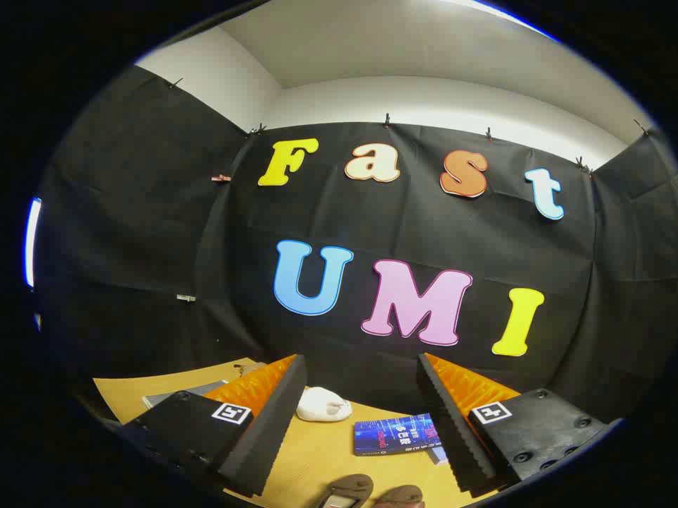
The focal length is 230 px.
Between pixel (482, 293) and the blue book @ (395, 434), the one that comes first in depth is the blue book @ (395, 434).
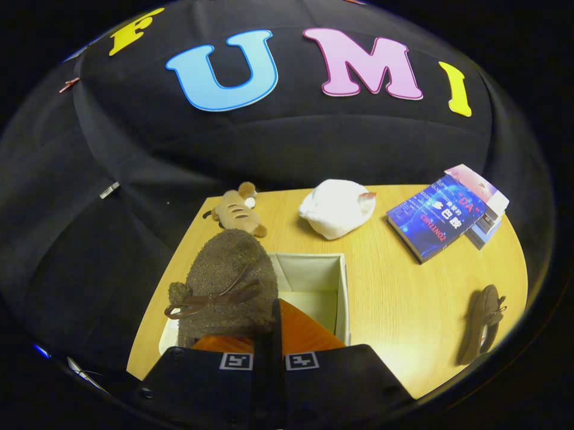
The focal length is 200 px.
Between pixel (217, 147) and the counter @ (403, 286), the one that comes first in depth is the counter @ (403, 286).
